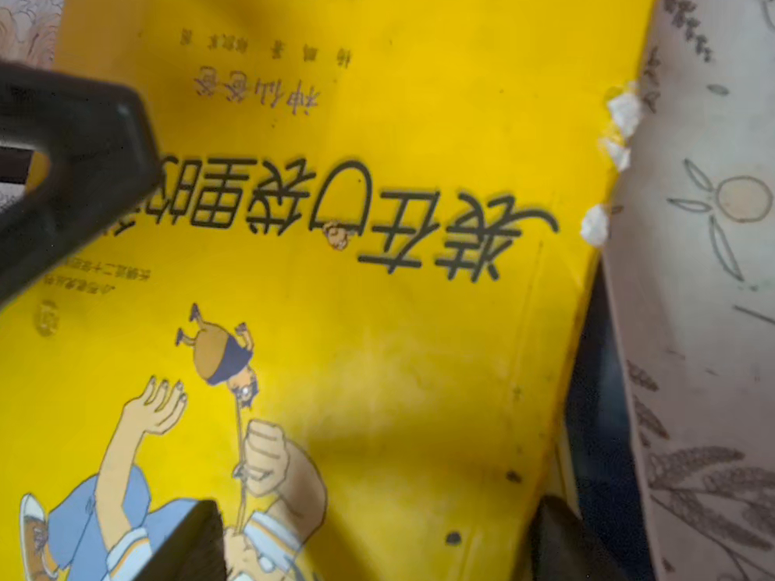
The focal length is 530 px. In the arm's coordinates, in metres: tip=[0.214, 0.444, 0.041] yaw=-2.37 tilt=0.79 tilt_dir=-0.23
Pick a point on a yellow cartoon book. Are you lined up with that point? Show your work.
Yellow cartoon book: pixel (300, 350)
Spot straight below the gripper: (376, 530)
Error right in the picture ≈ -0.016 m
Error up in the picture ≈ 0.029 m
Picture right, in the arm's axes = (cos(yaw), sin(yaw)) = (cos(-2.37), sin(-2.37)) = (-0.717, -0.697)
Picture up, in the arm's axes = (-sin(yaw), cos(yaw)) = (0.697, -0.717)
Move = error right × picture right + error up × picture up = -0.016 × (-0.717, -0.697) + 0.029 × (0.697, -0.717) = (0.032, -0.010) m
Target = tip + move = (0.214, 0.444) + (0.032, -0.010) = (0.246, 0.434) m
Length of the move = √(0.032² + (-0.010)²) = 0.034 m
Lined up (within 0.02 m)? 0.034 ≥ 0.02, so no
